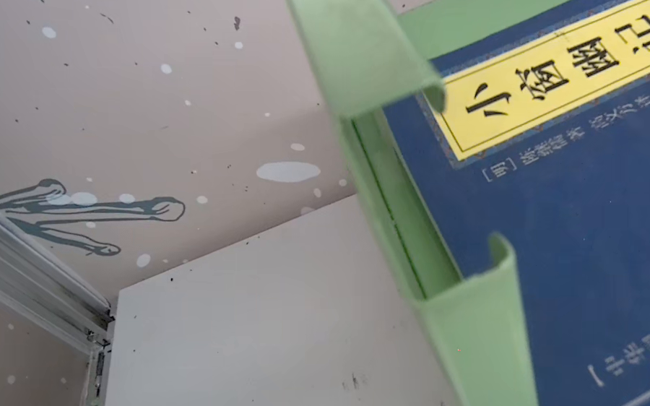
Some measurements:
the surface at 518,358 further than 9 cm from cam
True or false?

False

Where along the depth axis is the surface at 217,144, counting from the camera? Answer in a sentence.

The range from the camera to the surface at 217,144 is 55.3 cm.

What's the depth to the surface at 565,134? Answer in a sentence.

The depth of the surface at 565,134 is 13.4 cm.

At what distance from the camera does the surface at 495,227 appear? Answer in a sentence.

The z-distance from the camera to the surface at 495,227 is 12.5 cm.

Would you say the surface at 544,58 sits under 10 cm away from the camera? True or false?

False

